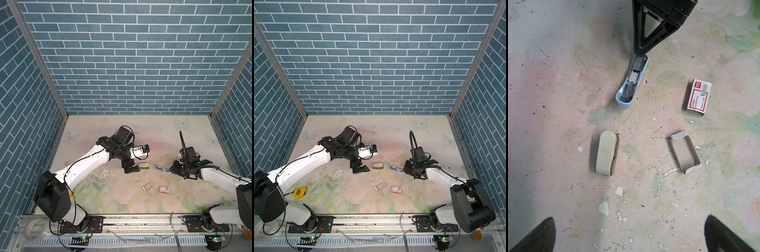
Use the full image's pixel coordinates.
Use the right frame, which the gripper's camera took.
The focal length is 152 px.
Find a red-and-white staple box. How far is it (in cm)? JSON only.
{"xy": [698, 97], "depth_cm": 25.1}
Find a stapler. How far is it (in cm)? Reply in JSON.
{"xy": [629, 90], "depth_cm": 25.4}
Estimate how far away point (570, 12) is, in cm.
30.0
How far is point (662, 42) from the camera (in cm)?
28.2
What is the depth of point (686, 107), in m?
0.258
